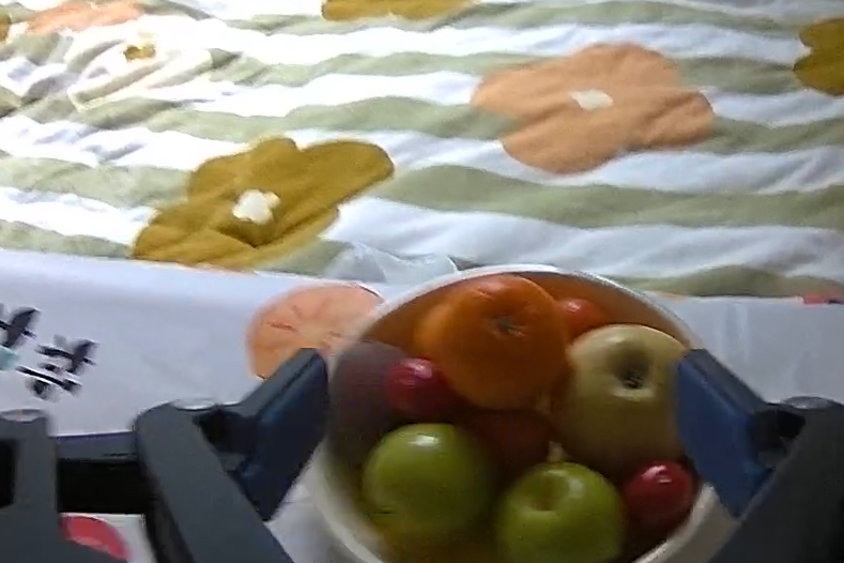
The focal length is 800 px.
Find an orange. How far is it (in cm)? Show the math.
Location: (493, 336)
Opposite edges: (449, 290), (551, 390)
Apparent size = √((551 − 449)² + (390 − 290)²) = 143 px
Actual size ≈ 6.2 cm
Distance = focal length × actual size / apparent size = 800 × 6.2 / 143 = 34.7 cm
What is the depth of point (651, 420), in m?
0.33
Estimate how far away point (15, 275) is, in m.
0.51
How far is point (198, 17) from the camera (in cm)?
126.3
